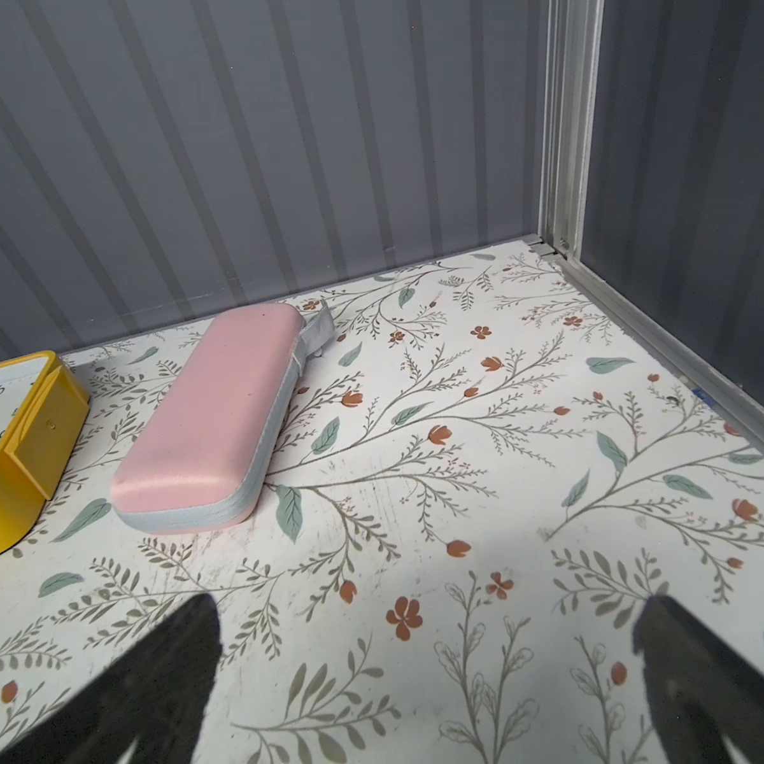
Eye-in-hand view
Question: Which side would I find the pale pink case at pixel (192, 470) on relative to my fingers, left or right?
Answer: left

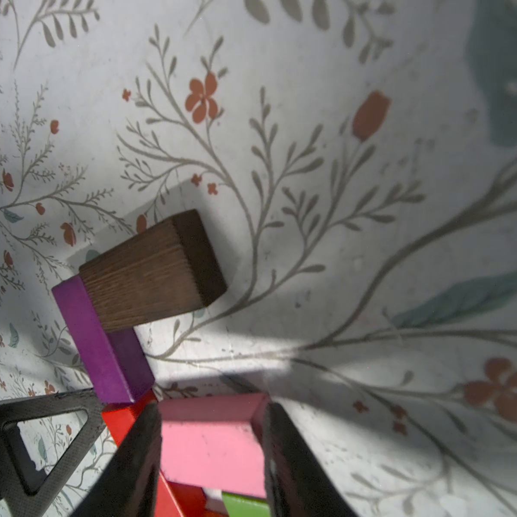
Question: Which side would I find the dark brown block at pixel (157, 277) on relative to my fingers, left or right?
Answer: left

